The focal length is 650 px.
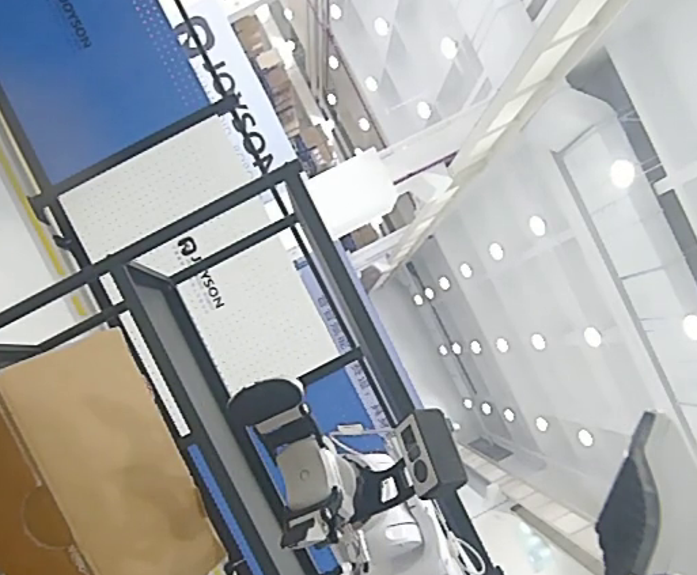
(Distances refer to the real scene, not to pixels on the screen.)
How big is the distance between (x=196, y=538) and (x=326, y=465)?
141 millimetres

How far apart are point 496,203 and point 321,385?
488.3 cm

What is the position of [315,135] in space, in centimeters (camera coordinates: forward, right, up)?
(713.2, -34.7, 157.5)

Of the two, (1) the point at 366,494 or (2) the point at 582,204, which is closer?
(1) the point at 366,494

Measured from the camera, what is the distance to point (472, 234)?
24.932 feet

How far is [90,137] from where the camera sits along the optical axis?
3.276 meters

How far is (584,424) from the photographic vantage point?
24.313ft

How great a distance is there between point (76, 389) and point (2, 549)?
130mm

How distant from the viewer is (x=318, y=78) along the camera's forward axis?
23.546 ft

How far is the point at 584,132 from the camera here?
667.2 cm

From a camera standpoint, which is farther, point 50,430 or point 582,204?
point 582,204

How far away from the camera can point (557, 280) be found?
731.8cm

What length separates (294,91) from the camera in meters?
7.025

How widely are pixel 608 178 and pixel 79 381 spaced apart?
6.810 metres

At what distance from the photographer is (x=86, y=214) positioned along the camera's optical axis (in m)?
3.257

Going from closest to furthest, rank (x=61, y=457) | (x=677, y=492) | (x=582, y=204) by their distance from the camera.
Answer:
(x=677, y=492)
(x=61, y=457)
(x=582, y=204)

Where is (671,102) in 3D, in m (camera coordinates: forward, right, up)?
(6.208, 2.915, 1.654)

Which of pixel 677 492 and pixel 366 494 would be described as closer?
pixel 677 492

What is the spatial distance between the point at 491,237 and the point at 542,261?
63.3cm

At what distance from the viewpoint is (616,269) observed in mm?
6727

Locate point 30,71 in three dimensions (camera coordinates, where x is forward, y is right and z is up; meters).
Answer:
(3.258, -1.546, 1.049)

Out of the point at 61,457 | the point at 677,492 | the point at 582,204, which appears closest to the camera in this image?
the point at 677,492

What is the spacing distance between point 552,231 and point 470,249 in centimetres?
89.6
